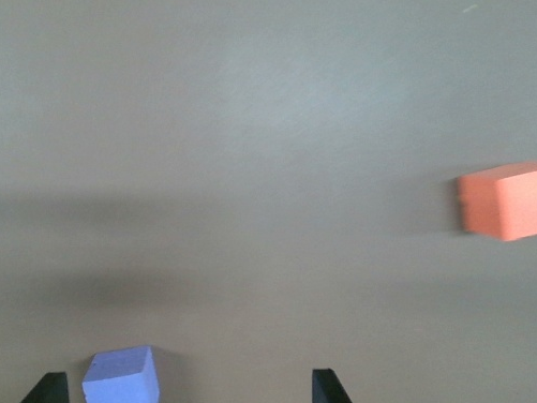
Question: What's the along-axis gap between the gripper tips and the orange block at [510, 202]?
Answer: Approximately 20.8 cm

Question: For a straight-on approach to the orange block at [510, 202], what lateral and vertical repositioning does the gripper need first?
Answer: 27.3 cm right, 5.6 cm up

Question: Robot, is the purple-blue block at [120, 383] under 50 cm from your finger tips?
Answer: Yes

